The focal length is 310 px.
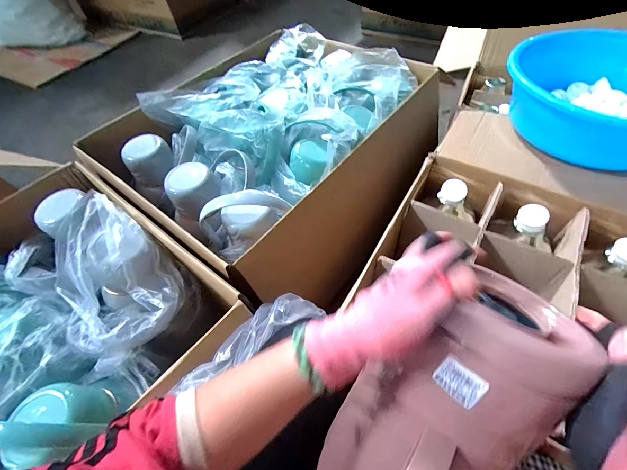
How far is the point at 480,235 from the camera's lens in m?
0.550

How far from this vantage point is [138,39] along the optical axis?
170.9cm

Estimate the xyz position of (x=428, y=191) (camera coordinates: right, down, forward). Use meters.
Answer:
(0.263, -0.100, 0.711)

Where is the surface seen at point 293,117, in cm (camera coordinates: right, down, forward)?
(-4.5, -25.7, 67.7)

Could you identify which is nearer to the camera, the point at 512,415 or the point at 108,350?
the point at 512,415

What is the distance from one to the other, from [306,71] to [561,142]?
0.584 metres

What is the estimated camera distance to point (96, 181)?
1.912 ft

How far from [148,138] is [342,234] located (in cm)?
47.9

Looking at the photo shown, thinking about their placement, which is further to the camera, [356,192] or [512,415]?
[356,192]

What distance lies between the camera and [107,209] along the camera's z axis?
505mm

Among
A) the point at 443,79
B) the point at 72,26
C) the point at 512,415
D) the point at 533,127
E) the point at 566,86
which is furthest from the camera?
the point at 72,26

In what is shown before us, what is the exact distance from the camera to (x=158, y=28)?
172.4cm

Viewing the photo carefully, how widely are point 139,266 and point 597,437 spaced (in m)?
0.575

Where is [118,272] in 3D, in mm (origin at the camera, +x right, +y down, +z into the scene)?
(-312, 60, 495)

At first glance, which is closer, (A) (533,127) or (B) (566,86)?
(A) (533,127)

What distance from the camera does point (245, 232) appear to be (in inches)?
21.67

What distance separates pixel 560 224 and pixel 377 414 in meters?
0.558

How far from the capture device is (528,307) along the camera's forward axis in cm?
29.8

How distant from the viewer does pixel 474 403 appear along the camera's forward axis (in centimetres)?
22.3

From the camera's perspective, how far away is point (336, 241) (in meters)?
0.698

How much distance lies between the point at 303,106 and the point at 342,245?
320mm

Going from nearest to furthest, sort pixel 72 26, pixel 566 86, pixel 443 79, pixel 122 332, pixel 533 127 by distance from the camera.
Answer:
pixel 122 332
pixel 533 127
pixel 566 86
pixel 443 79
pixel 72 26

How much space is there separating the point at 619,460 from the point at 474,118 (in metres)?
0.705
